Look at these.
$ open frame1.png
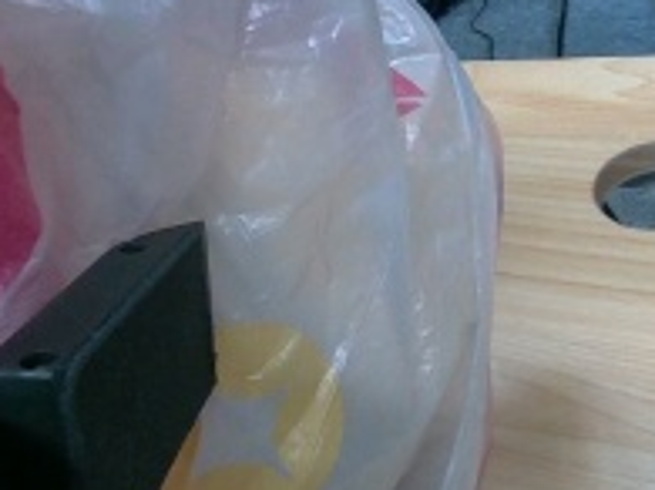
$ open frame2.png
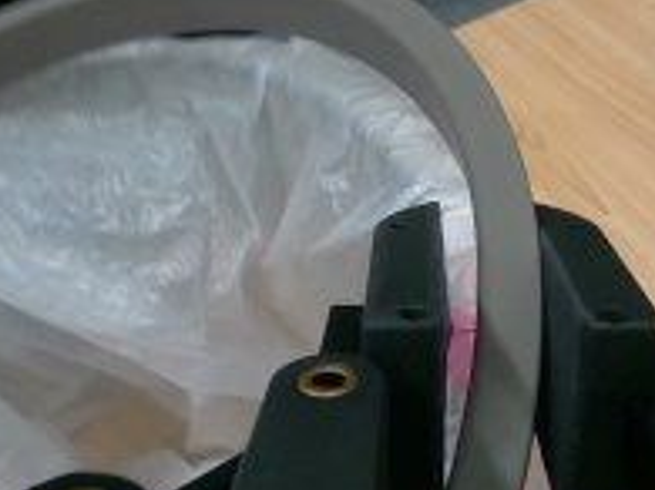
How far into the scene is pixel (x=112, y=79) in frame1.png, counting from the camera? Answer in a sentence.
Pixel (x=112, y=79) in frame1.png sits 12.0 centimetres from the camera.
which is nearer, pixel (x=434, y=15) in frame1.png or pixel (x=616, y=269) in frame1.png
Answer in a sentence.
Of pixel (x=434, y=15) in frame1.png and pixel (x=616, y=269) in frame1.png, the one in front from the camera's view is pixel (x=616, y=269) in frame1.png.
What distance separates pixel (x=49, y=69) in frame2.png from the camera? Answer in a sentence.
Seen from the camera, pixel (x=49, y=69) in frame2.png lies at a depth of 19.2 centimetres.
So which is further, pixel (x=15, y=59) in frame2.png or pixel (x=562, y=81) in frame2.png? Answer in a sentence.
In terms of distance to the camera, between pixel (x=15, y=59) in frame2.png and pixel (x=562, y=81) in frame2.png the larger belongs to pixel (x=562, y=81) in frame2.png.
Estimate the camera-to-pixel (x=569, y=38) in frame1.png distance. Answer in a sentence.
Along the camera's viewing axis, pixel (x=569, y=38) in frame1.png is 139.0 centimetres out.
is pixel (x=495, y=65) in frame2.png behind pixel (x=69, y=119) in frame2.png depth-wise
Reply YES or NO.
YES
